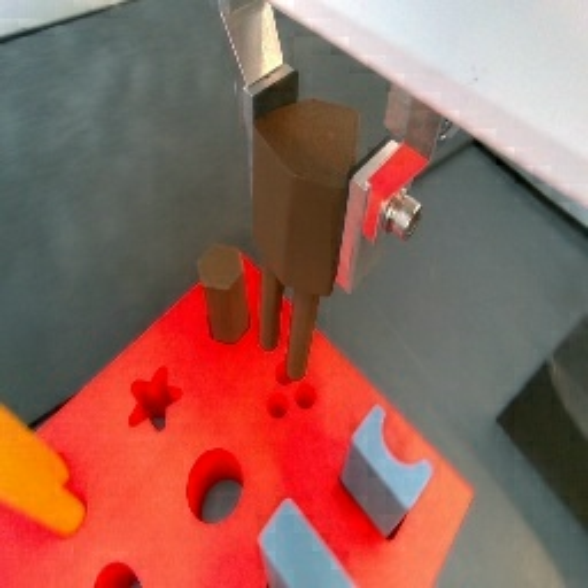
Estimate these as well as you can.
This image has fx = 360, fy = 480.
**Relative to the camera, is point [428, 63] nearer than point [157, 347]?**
Yes

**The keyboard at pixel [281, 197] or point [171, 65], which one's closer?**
I can't tell, because I don't see any keyboard.

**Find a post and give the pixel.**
[299, 210]

